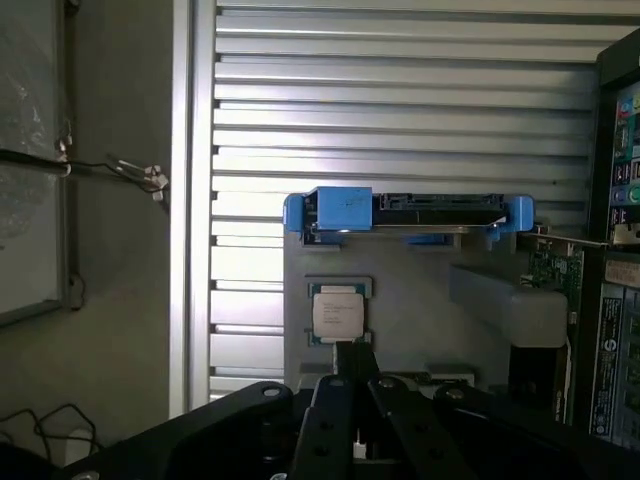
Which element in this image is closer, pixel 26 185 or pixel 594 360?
pixel 594 360

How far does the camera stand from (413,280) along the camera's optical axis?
34.1 centimetres

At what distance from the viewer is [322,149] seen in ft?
1.13

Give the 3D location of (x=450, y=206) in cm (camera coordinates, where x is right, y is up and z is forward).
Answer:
(6.4, 1.9, 19.1)

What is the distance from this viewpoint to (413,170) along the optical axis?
0.34m

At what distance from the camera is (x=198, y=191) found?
349 mm

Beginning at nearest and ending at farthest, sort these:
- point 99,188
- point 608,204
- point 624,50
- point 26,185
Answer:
1. point 624,50
2. point 608,204
3. point 26,185
4. point 99,188

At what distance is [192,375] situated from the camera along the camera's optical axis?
1.172ft

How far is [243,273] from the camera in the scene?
35.1 cm

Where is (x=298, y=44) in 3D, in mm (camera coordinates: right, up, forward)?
(-18, 174, 340)

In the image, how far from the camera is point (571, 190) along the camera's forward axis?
34.2 centimetres

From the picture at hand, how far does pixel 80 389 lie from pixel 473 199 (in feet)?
4.53

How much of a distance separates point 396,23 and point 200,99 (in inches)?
7.19

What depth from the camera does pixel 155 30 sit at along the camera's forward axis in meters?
1.10

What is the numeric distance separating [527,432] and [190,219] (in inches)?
12.51

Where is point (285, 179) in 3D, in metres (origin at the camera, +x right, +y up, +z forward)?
(-0.030, 0.057, 0.347)

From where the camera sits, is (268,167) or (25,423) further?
(25,423)

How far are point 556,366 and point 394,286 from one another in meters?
0.13

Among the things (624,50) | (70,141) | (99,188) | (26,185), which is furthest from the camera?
(99,188)

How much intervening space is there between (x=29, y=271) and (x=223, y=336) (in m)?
0.97

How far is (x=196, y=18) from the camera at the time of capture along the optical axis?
34.3cm

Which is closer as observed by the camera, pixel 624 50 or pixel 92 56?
pixel 624 50

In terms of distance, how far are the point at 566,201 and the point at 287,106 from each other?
0.849 ft
